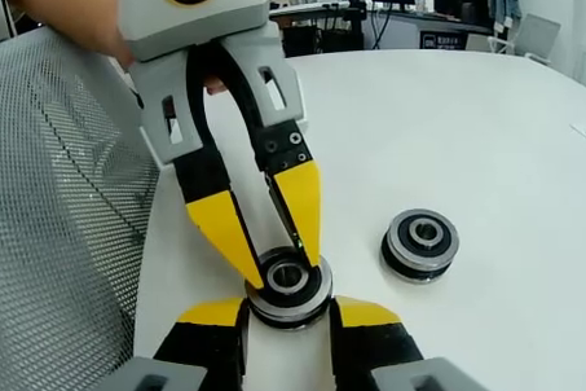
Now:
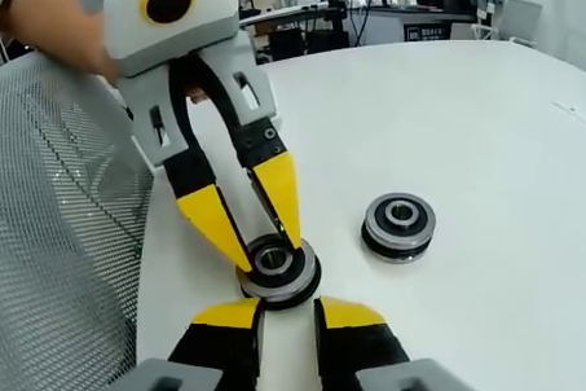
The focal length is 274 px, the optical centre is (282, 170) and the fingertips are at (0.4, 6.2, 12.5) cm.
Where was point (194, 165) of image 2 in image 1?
[209, 169]
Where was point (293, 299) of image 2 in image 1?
[307, 319]
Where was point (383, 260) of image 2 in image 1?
[402, 279]
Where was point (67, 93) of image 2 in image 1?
[75, 74]
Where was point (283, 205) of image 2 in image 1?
[304, 219]
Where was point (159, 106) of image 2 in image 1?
[173, 97]
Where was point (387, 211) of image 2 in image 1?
[411, 229]
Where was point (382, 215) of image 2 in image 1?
[405, 232]
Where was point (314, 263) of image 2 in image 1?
[330, 281]
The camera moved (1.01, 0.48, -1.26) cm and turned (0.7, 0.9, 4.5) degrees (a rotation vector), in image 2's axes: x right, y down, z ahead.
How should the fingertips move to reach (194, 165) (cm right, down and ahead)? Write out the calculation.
Match in image 1: (209, 169)
Lens distortion: too large to triangulate
Depth by eye ~ 13.0 cm
Right of the camera = (x - centre x) * depth / focal length = (194 - 282) * 13.0 / 274 = -4.2 cm
Down from the camera = (y - centre y) * depth / focal length = (165 - 170) * 13.0 / 274 = -0.2 cm
Offset = (right, down, depth) - fingertips = (-4.2, -0.2, 13.0) - (0.4, 6.2, 12.5) = (-4.6, -6.4, 0.5) cm
Is that point where the fingertips would close? no
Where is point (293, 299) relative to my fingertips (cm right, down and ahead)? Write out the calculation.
Match in image 1: (307, 319)
Lens distortion: too large to triangulate
Depth by eye ~ 12.3 cm
Right of the camera ~ 0.5 cm
Down from the camera ~ 6.3 cm
Offset = (right, down, depth) - fingertips = (0.5, 6.3, 12.3) - (0.4, 6.2, 12.5) = (0.1, 0.1, -0.2) cm
Is that point where the fingertips would close? yes
